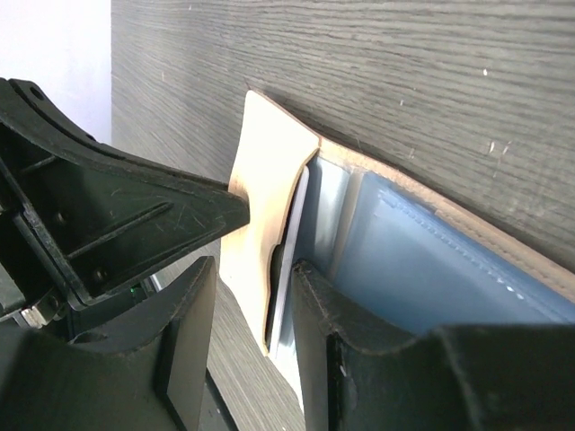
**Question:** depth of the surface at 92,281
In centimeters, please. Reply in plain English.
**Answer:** In camera coordinates, the surface at 92,281 has a depth of 15.7 centimetres.

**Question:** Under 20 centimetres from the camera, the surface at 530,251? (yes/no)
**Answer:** Yes.

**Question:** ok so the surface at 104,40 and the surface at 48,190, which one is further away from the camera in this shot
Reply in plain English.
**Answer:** Of the surface at 104,40 and the surface at 48,190, the more remote from the camera is the surface at 104,40.

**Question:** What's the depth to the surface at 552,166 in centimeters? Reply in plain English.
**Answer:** In this image, the depth of the surface at 552,166 is roughly 8.1 centimetres.

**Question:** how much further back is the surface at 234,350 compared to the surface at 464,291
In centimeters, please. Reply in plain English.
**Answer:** The additional distance from the camera to the surface at 234,350, beyond the surface at 464,291, is 12.1 centimetres.

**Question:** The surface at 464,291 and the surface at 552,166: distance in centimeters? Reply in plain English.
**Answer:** distance from the surface at 464,291 to the surface at 552,166 is roughly 3.4 centimetres

